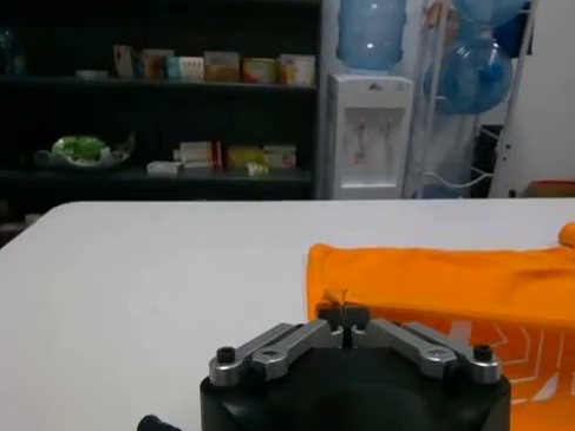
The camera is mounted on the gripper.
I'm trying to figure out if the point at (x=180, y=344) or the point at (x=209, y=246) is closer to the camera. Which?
the point at (x=180, y=344)
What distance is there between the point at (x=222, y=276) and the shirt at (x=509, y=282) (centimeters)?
29.9 centimeters
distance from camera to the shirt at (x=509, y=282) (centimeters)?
38.3 centimeters
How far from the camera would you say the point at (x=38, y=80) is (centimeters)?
155.5 centimeters
